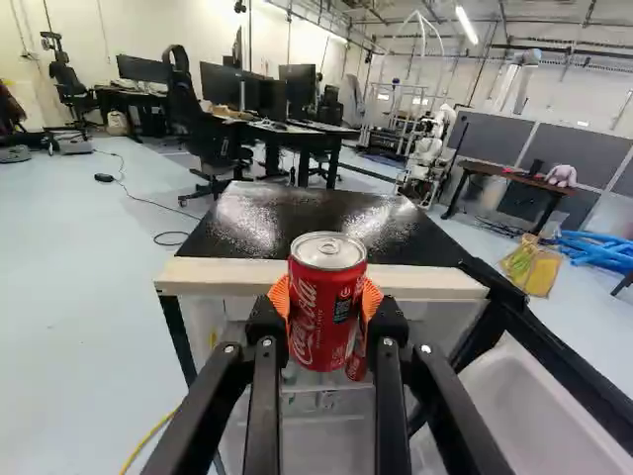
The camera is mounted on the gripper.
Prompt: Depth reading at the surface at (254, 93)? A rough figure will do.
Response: 2.5 metres or so.

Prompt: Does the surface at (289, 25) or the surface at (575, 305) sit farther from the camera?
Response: The more distant is the surface at (289, 25).

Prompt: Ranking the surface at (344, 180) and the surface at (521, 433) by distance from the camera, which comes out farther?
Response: The farther one is the surface at (344, 180).

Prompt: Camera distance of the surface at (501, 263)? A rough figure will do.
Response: 2.1 metres, roughly.

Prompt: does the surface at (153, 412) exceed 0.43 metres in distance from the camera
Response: Yes

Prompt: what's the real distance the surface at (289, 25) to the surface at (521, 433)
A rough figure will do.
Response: Close to 7.9 metres.

